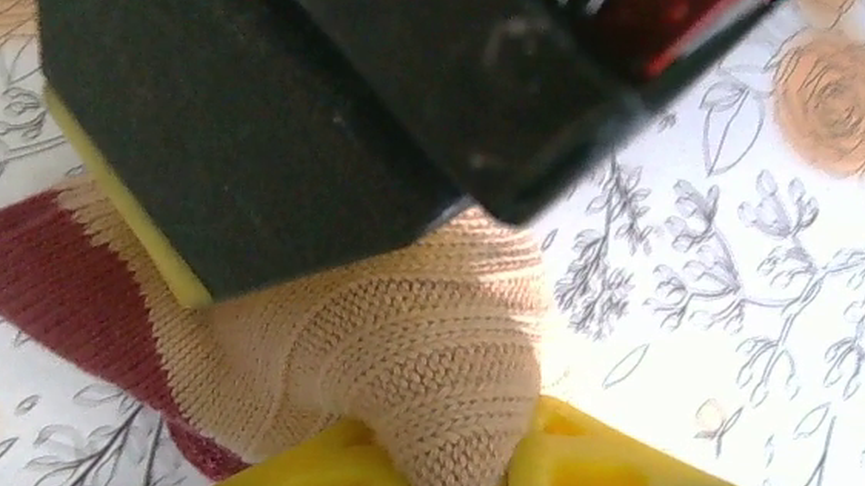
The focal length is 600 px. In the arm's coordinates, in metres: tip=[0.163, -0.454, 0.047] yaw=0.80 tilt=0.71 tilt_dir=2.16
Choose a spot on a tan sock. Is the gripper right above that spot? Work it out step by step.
Tan sock: pixel (430, 371)
Where the gripper would land: (460, 437)
Error right in the picture ≈ -0.008 m
Error up in the picture ≈ 0.011 m
Picture right, in the arm's axes = (cos(yaw), sin(yaw)) = (cos(0.80), sin(0.80)) = (0.697, 0.717)
Picture up, in the arm's axes = (-sin(yaw), cos(yaw)) = (-0.717, 0.697)
Move = error right × picture right + error up × picture up = -0.008 × (0.697, 0.717) + 0.011 × (-0.717, 0.697) = (-0.013, 0.002) m
New position = tip + move = (0.163, -0.454) + (-0.013, 0.002) = (0.150, -0.452) m
Distance to move = √((-0.013)² + 0.002²) = 0.013 m
Lined up (within 0.02 m)? 0.013 < 0.02, so yes
